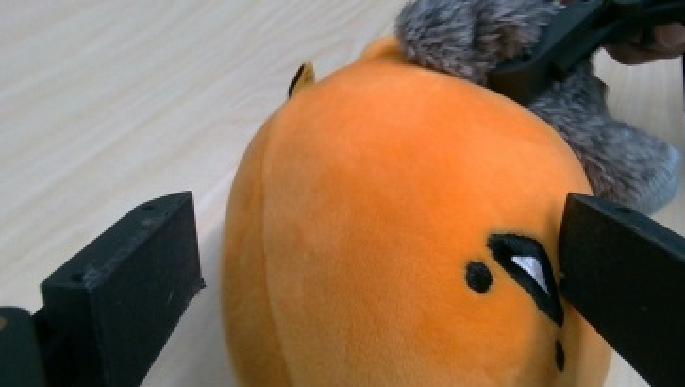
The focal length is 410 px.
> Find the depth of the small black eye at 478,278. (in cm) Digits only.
8
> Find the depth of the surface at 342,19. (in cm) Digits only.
31
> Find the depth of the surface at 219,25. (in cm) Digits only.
28
